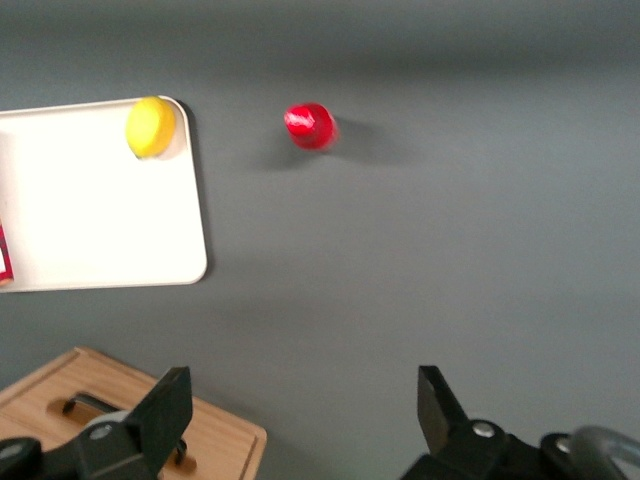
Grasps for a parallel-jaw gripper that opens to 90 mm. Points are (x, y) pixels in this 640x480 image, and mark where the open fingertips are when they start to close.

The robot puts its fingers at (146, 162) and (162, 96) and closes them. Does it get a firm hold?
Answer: Yes

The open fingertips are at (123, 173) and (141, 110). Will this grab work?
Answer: No

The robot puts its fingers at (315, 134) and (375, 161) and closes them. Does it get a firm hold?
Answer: No

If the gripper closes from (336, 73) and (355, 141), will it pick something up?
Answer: No

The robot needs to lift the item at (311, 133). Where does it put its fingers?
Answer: [[289, 149], [327, 107]]

